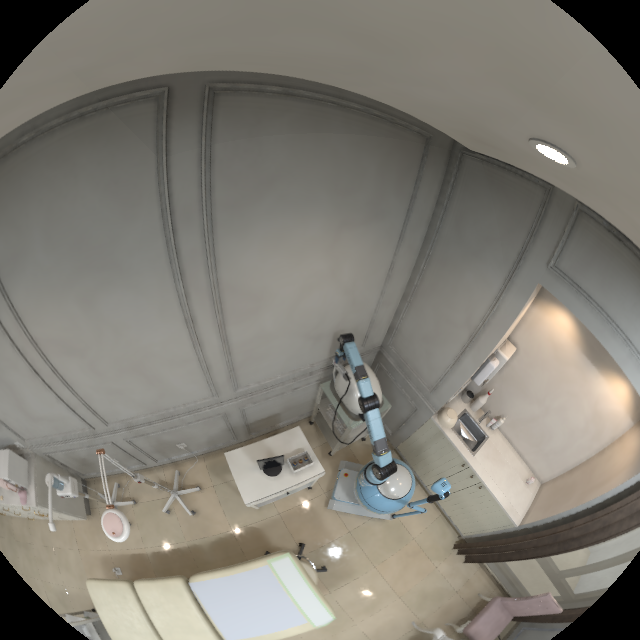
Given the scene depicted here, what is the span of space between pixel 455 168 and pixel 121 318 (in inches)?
77.30

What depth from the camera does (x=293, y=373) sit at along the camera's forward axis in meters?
1.736

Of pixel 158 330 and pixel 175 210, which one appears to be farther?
pixel 158 330

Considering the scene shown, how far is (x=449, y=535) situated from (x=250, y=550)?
206.5 cm

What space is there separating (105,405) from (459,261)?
242.7 centimetres

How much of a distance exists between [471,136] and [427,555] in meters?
3.171

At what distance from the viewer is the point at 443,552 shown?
1.390 m

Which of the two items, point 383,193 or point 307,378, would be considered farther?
point 307,378

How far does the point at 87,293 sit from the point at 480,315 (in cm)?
204.8

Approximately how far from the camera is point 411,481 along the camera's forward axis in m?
1.489

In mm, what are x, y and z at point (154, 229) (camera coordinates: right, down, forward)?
(-606, -331, 680)

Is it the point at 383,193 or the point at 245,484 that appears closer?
the point at 383,193

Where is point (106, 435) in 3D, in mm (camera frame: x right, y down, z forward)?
(-1580, 855, 1100)

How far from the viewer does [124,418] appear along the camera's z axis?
1.138m

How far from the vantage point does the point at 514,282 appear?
100.0cm

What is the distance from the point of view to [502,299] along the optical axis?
109.2 centimetres

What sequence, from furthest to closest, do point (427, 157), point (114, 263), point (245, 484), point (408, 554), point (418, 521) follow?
point (418, 521)
point (408, 554)
point (245, 484)
point (427, 157)
point (114, 263)

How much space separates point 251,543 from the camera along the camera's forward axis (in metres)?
1.434

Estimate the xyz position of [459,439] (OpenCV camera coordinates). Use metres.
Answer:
(1.181, 1.012, 1.595)

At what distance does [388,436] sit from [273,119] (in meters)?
2.861

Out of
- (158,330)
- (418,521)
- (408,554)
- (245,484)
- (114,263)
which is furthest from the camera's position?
(418,521)

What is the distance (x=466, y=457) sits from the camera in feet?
4.808

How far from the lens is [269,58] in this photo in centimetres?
20.6
